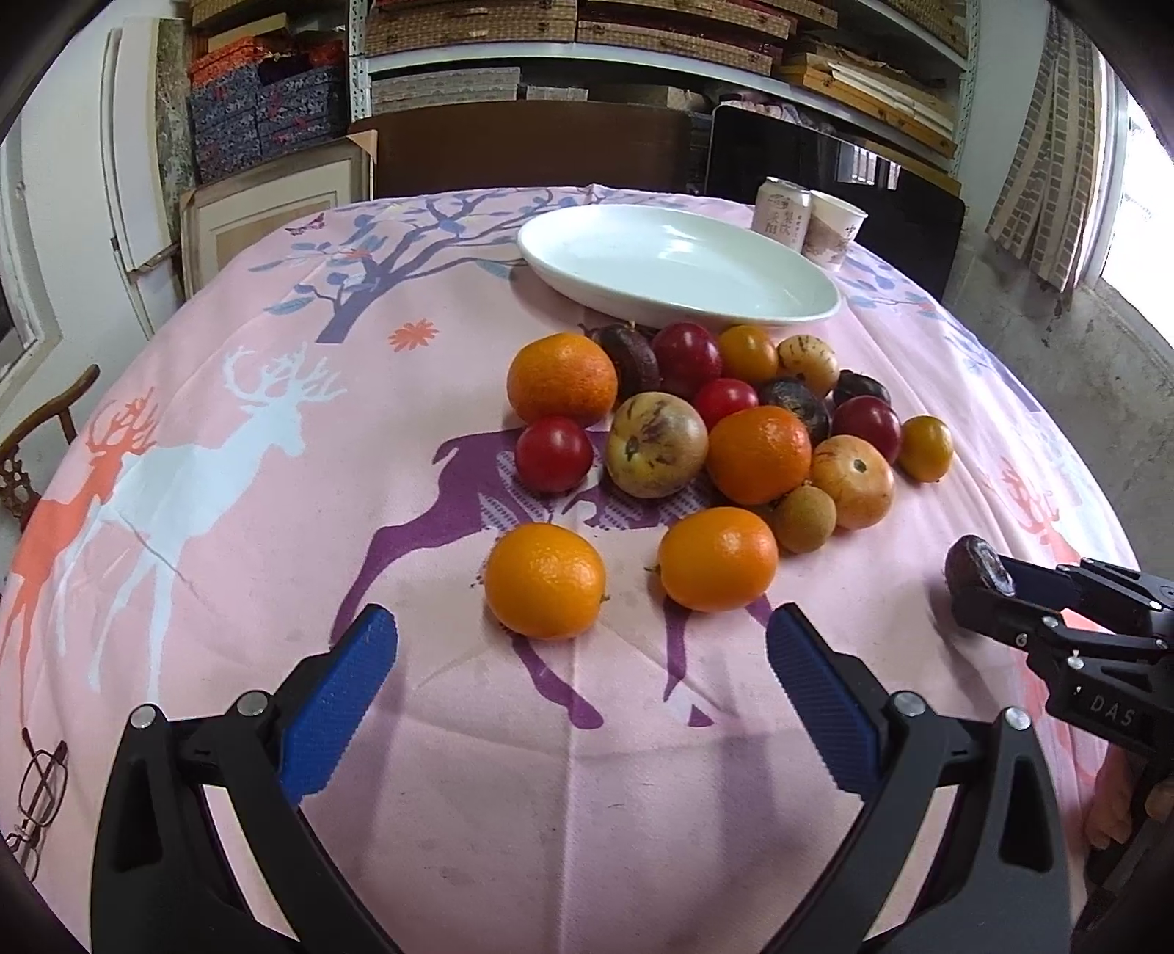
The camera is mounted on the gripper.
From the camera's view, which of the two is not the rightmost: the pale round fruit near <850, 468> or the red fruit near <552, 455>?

the red fruit

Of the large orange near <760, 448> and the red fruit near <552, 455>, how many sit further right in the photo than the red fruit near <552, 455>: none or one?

one

